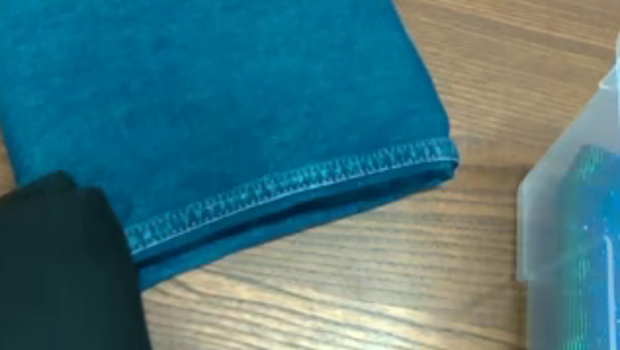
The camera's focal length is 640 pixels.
What's the z-distance of the point at <343, 47> from the camera? I need it in cm. A rough figure will do. Answer: 34 cm
From where the camera stands, is the point at <241, 22> or the point at <601, 153> closer? Answer: the point at <601, 153>
Depth to the point at <544, 349>, please. I need it in cm. A rough figure will do. Answer: 32 cm
